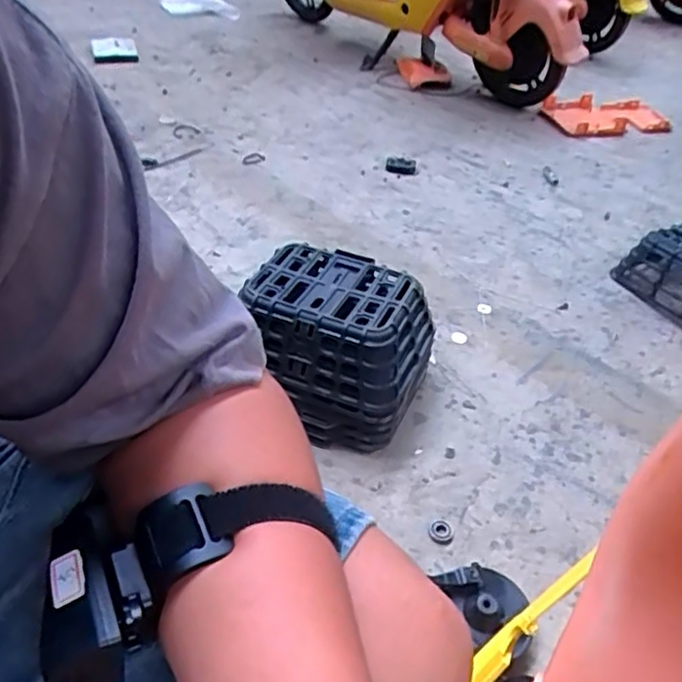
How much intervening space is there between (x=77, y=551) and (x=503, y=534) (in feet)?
2.577

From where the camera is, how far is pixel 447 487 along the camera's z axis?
100.7 cm

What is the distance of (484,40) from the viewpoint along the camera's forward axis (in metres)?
1.796

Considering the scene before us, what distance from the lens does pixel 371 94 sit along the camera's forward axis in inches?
79.98

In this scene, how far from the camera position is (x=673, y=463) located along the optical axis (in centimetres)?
36.2

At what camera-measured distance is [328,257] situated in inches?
42.69

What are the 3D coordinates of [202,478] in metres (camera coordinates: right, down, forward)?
(-0.060, 0.060, 0.281)

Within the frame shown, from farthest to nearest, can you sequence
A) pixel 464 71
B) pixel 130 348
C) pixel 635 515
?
pixel 464 71 > pixel 635 515 > pixel 130 348

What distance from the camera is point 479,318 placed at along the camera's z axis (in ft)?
4.286

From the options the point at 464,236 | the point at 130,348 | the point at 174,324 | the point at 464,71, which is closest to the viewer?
the point at 130,348

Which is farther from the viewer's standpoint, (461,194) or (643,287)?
(461,194)

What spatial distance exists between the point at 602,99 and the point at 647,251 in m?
1.052

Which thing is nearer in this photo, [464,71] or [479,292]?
[479,292]

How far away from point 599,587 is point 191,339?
352 millimetres

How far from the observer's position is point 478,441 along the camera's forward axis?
42.37 inches

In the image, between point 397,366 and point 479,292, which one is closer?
point 397,366

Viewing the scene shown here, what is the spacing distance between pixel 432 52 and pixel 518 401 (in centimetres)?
132.3

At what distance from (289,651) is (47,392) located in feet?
0.474

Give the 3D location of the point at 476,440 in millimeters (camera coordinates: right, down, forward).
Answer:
(227, 166, 1080)

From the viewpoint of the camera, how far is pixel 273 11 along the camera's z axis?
2542 mm

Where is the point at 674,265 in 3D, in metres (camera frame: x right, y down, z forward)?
(0.707, -0.160, 1.367)

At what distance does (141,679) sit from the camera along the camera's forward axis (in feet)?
1.034

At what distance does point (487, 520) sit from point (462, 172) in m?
1.052
